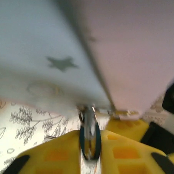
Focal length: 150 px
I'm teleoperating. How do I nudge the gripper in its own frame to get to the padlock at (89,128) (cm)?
0.1 left; 1.7 up; 1.1 back
